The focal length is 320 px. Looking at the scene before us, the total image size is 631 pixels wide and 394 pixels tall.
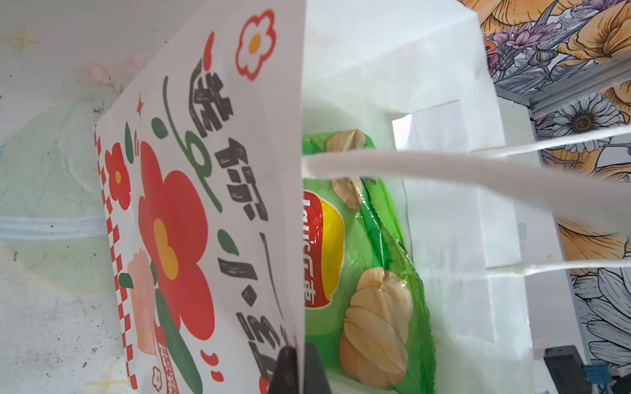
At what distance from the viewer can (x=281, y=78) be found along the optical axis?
0.08m

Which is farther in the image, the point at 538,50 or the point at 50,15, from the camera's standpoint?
the point at 538,50

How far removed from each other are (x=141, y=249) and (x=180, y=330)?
0.06 m

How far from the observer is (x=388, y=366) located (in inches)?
9.70

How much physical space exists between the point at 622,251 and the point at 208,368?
2.813 feet

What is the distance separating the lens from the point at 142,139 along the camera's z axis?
0.16m

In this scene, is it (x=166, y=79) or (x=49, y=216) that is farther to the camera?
(x=49, y=216)

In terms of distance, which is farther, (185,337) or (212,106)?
(185,337)

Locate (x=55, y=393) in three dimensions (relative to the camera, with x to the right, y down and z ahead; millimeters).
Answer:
(-219, 154, 269)

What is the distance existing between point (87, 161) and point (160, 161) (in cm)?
23.6

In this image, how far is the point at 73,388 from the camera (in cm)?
27.5

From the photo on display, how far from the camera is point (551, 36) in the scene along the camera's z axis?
23.86 inches

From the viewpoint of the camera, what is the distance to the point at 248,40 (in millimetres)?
88

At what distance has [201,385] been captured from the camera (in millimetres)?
144

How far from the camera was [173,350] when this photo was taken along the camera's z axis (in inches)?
6.45

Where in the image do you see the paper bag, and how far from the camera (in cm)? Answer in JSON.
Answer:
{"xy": [424, 69], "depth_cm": 21.7}

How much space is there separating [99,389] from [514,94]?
91.0cm

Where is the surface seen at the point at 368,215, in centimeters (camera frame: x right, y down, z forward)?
(4.1, 1.3, 26.1)
